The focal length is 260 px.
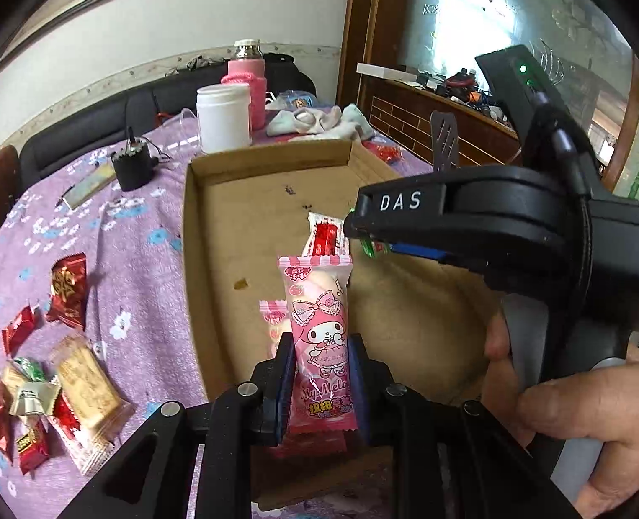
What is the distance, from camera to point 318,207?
0.838 ft

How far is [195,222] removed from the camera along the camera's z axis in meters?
0.211

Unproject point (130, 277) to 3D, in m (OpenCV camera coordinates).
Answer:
(-0.165, 0.013, 0.180)

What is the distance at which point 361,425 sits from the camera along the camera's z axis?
2.76 inches

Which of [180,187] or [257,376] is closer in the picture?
[257,376]

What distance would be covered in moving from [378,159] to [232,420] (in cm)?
28.4

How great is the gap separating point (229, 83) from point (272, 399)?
1.437ft

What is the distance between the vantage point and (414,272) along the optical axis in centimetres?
20.9

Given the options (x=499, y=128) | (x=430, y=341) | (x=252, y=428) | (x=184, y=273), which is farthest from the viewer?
(x=499, y=128)

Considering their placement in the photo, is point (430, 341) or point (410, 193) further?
point (430, 341)

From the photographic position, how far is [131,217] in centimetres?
23.4

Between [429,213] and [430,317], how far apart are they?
13.2 cm

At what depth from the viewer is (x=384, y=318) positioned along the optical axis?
176 mm

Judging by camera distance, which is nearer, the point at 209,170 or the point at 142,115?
the point at 209,170

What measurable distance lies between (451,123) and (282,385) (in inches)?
10.87

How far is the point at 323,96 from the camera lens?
148.9cm

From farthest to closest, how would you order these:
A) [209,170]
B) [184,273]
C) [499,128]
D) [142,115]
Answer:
[142,115], [499,128], [209,170], [184,273]

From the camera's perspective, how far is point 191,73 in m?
0.988

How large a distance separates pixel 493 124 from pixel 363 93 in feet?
2.643

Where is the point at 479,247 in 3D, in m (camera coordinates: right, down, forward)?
(0.050, -0.004, 0.070)

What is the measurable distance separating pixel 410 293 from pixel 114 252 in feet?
0.913

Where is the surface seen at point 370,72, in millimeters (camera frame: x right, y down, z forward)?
(247, -912, 991)

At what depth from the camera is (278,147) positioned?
0.917 feet
